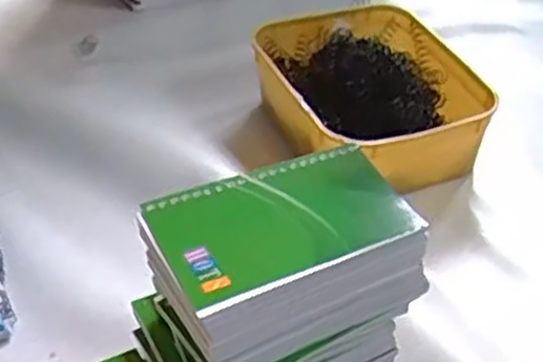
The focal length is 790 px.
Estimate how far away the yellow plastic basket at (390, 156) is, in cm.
68.2
